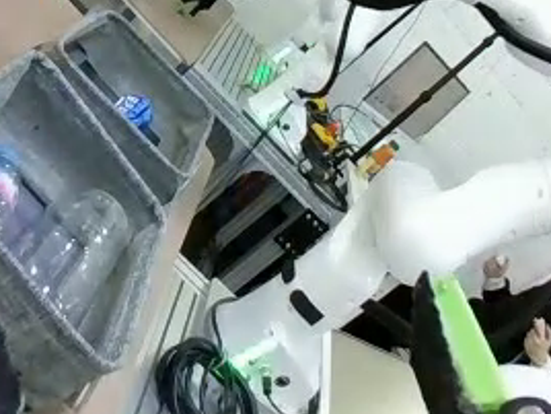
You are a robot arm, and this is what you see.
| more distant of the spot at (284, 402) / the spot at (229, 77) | the spot at (229, 77) |
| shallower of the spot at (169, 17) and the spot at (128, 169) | the spot at (128, 169) |
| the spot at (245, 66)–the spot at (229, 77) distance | 0.279m |
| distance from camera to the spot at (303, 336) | 1.070m |
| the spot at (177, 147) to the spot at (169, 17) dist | 1.231m |
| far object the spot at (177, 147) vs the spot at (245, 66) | the spot at (245, 66) |
